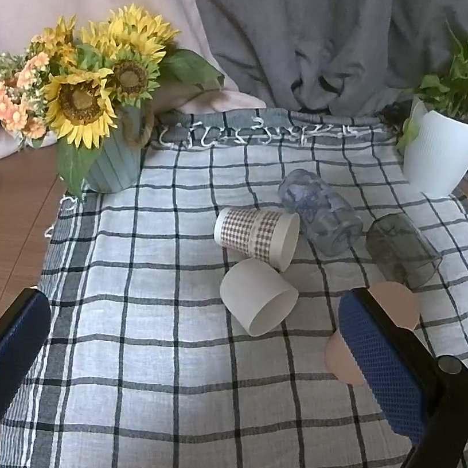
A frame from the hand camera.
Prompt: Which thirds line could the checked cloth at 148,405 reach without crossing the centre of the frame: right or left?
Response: Left

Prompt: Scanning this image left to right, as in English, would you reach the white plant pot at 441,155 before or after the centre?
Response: After

